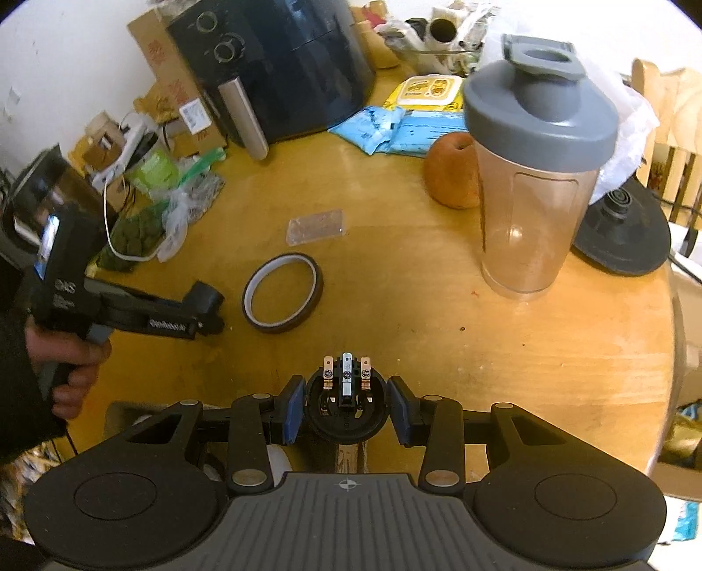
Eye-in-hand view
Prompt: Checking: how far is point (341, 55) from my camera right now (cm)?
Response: 37.7cm

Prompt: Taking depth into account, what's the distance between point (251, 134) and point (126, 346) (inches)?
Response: 13.5in

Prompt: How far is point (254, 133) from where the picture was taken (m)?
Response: 0.398m

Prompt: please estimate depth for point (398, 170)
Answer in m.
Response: 0.375m

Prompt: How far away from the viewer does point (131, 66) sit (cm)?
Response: 66.8cm

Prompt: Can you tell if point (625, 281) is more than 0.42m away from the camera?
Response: No

